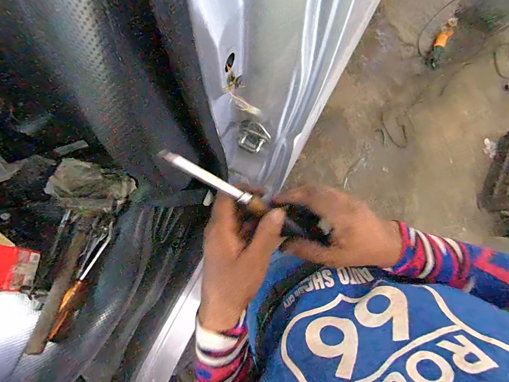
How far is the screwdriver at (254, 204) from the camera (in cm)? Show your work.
Edge pixels: (158, 156), (319, 225)
Physical span parallel to the image plane: about 17.6 cm
Span in pixels = sqrt((319 - 158)^2 + (225 - 156)^2) = 175 px
Focal length: about 260 px
Depth = focal length * physical span / span in pixels = 260 * 17.6 / 175 = 26.1 cm
